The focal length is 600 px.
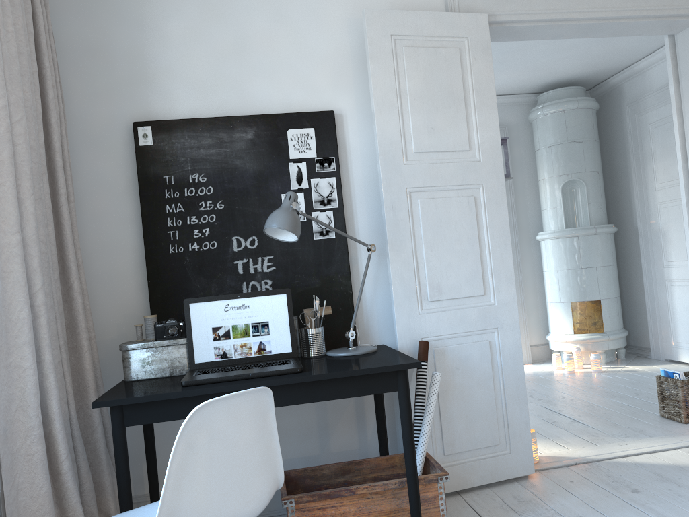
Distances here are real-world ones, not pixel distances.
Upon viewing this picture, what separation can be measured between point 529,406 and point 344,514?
2514 millimetres

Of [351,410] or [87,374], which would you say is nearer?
[87,374]

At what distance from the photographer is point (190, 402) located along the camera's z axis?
2124 mm

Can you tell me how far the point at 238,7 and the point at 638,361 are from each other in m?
4.88

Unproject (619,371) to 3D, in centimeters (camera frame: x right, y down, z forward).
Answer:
(247, 92, 535)

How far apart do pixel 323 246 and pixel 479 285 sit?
0.79 m

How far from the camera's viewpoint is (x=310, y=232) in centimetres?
287

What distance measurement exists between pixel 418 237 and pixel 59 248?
5.21 feet

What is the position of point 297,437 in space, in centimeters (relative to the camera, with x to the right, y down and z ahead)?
(-23, 81, 290)

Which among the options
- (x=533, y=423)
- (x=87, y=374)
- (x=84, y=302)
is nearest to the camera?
(x=87, y=374)

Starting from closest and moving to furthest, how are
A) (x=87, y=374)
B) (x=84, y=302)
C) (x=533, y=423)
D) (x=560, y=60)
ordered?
(x=87, y=374)
(x=84, y=302)
(x=533, y=423)
(x=560, y=60)

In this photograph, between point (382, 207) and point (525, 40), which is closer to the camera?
point (382, 207)

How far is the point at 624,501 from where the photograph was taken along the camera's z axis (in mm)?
2601

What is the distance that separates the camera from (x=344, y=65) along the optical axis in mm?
2976

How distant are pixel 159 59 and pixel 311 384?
1.74 m

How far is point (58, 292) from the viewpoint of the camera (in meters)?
2.36

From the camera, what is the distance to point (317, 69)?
2955mm

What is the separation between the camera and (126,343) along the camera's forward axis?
247 centimetres

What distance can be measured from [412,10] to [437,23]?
192 mm

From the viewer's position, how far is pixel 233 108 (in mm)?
2890

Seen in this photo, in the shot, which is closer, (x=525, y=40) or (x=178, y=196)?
(x=178, y=196)

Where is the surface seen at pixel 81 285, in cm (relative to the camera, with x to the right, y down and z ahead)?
(-116, 7, 262)

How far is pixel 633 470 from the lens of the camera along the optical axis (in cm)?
296
